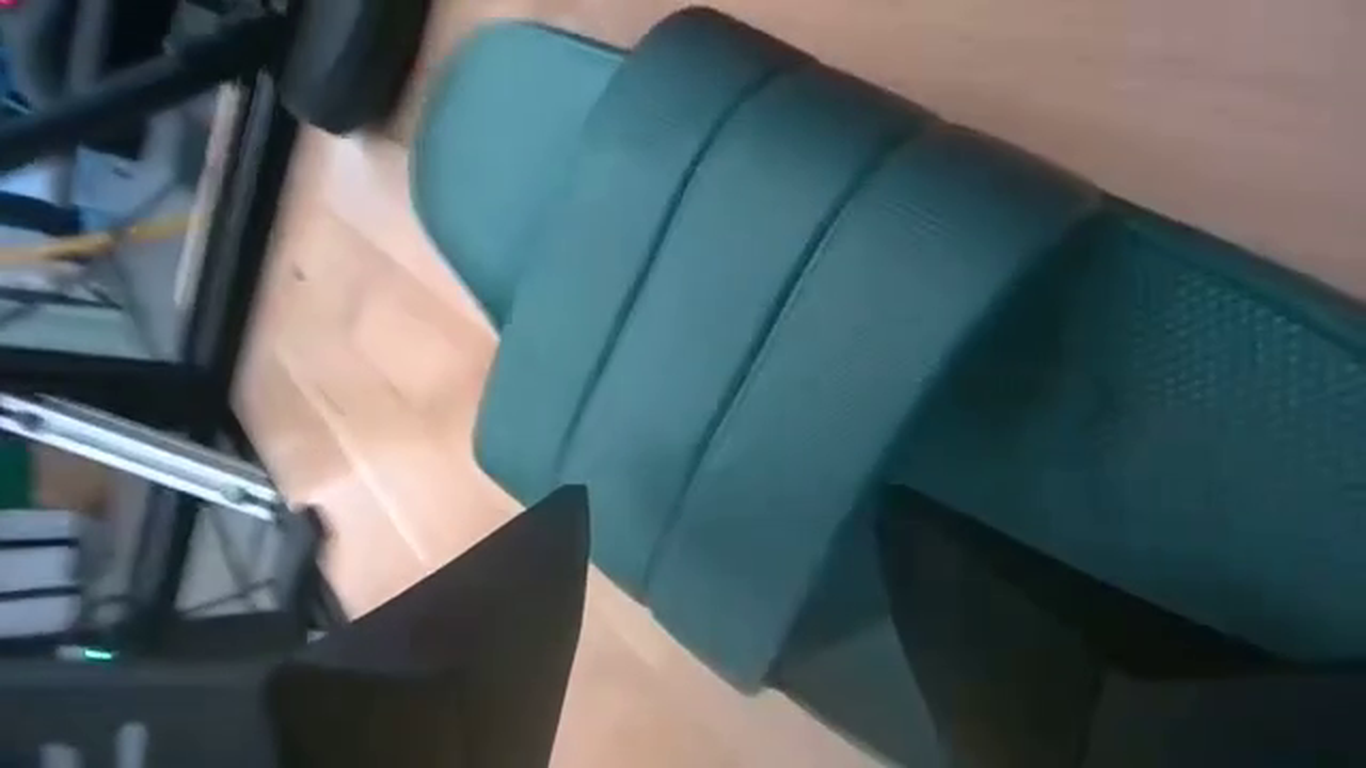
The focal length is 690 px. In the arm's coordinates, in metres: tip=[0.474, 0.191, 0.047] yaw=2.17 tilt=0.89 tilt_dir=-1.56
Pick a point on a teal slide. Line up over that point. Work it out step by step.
Teal slide: at (827, 308)
Going straight down, the gripper lands at: (744, 505)
Gap right in the image: about 0.018 m
Gap up in the image: about 0.028 m
Image right, in the arm's axes = (cos(yaw), sin(yaw)) = (cos(2.17), sin(2.17)) = (-0.564, 0.826)
Image up, in the arm's axes = (-sin(yaw), cos(yaw)) = (-0.826, -0.564)
Move = gap right * image right + gap up * image up = 0.018 * (-0.564, 0.826) + 0.028 * (-0.826, -0.564) = (-0.033, -0.001) m
New position = tip + move = (0.474, 0.191) + (-0.033, -0.001) = (0.441, 0.190) m
Length of the move = sqrt((-0.033)^2 + (-0.001)^2) = 0.033 m
Lined up already (within 0.02 m)? 0.033 >= 0.02, so no
